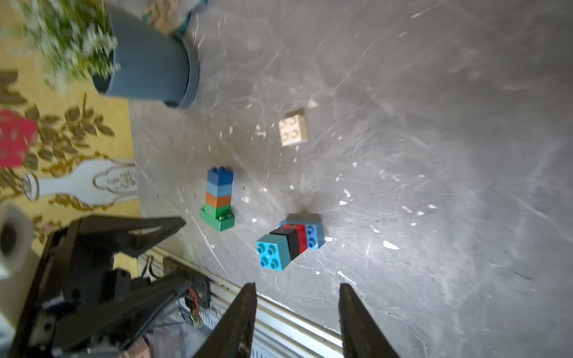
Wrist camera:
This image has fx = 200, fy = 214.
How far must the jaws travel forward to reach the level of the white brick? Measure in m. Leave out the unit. 0.207
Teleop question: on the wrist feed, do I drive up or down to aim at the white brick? up
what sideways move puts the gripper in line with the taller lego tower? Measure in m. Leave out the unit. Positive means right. -0.136
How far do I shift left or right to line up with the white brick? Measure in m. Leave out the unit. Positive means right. -0.002
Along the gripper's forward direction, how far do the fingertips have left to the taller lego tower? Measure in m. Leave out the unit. 0.244
